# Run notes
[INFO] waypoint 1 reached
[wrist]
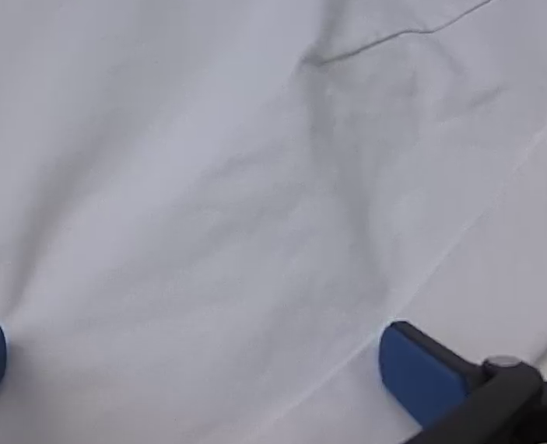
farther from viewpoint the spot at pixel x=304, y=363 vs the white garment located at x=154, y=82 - the white garment located at x=154, y=82
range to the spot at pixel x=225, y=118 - 19.0 cm
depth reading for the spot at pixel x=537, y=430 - 8.3 cm
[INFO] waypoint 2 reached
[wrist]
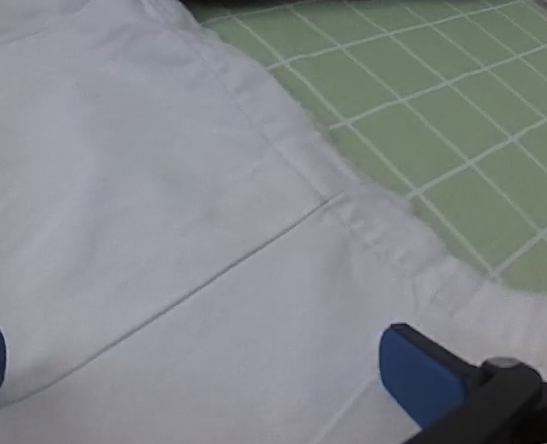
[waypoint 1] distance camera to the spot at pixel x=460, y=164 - 20.5 cm
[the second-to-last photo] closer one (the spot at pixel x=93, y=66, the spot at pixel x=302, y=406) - the spot at pixel x=302, y=406
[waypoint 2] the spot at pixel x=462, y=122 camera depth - 27.5 cm
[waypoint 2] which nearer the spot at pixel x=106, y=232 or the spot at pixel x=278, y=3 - the spot at pixel x=106, y=232
